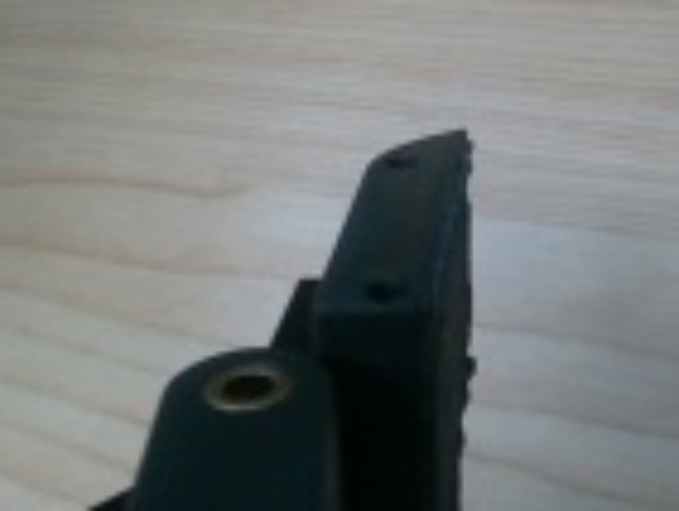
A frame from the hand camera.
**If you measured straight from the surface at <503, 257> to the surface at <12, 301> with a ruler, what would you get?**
Just about 0.089 meters.

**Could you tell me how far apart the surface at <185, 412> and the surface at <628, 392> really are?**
About 0.092 meters.

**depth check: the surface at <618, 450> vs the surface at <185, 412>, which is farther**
The surface at <618, 450>, by depth.

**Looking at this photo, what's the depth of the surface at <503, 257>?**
Roughly 0.165 meters.

